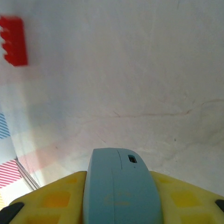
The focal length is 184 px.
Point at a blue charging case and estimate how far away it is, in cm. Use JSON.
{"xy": [120, 182], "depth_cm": 6.9}
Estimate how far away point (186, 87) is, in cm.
10.1
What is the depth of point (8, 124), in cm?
54.5
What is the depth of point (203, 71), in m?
0.09
